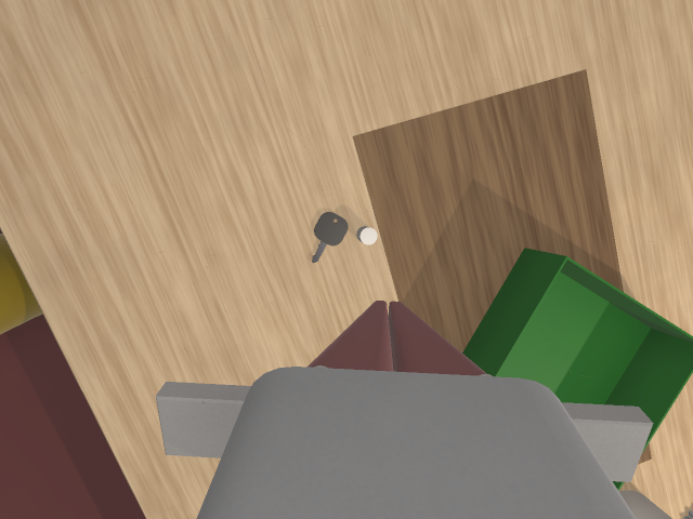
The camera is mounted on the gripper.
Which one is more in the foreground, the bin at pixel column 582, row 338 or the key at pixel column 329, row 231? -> the key
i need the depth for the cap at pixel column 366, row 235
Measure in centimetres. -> ~36.4 cm
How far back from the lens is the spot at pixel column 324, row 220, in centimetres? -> ~37.1 cm
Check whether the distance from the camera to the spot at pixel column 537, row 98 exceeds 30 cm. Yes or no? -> yes
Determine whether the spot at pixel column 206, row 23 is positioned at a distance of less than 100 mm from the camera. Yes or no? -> no
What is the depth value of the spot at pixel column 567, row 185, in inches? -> ~16.0 in
